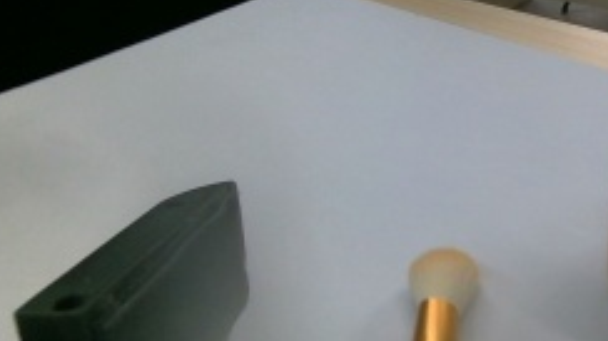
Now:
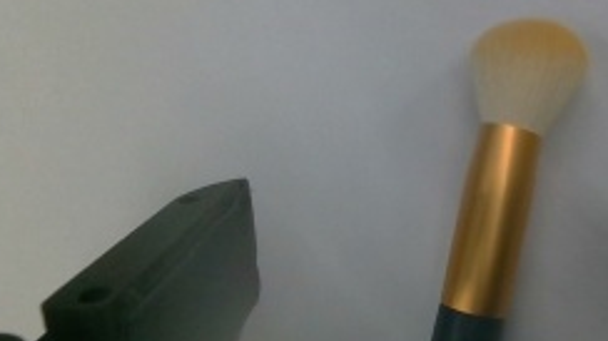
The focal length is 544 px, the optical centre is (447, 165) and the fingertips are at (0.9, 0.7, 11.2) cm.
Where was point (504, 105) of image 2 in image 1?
[430, 286]
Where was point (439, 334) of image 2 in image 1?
out of view
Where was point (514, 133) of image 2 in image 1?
[439, 302]
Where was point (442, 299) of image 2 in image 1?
out of view
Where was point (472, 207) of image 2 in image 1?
out of view
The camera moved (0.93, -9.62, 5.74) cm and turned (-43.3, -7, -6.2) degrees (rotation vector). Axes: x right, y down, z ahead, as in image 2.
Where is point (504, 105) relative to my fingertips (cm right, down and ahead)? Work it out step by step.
In image 1: (430, 286)
Lens distortion: small
With the camera's turn undone = (430, 286) rotated by (43.3, 7, 6.2) degrees = (513, -158)
Shift in y = -158 − 105 = -263 px
Pixels from centre = -158 − 165 = -323 px
Depth = (focal length × move down − pixels from centre × move ahead) / shift = (544 × (-9.62) − (-323) × 5.74) / (-263) = (-5233.28 − (-1854.02)) / (-263) = -3379.26 / (-263) = 12.8 cm
Right of the camera = (x − centre x) × depth / focal length = (504 − 447) × 12.8 / 544 = 1.3 cm
Down from the camera = (y − centre y) × depth / focal length = (105 − 165) × 12.8 / 544 = -1.4 cm
From the fingertips = (right, down, depth) − fingertips = (1.3, -1.4, 12.8) − (0.9, 0.7, 11.2) = (0.4, -2.1, 1.6) cm
Between the fingers? no
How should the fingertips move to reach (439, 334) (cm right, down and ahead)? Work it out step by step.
In image 1: out of view, so can't triangulate
Estimated depth ≈ 13.1 cm
Right of the camera = (x − centre x) × depth / focal length = (439 − 447) × 13.1 / 544 = -0.2 cm
Down from the camera = (y − centre y) × depth / focal length = (334 − 165) × 13.1 / 544 = 4.1 cm
From the fingertips = (right, down, depth) − fingertips = (-0.2, 4.1, 13.1) − (0.9, 0.7, 11.2) = (-1.1, 3.4, 1.9) cm
Between the fingers? no
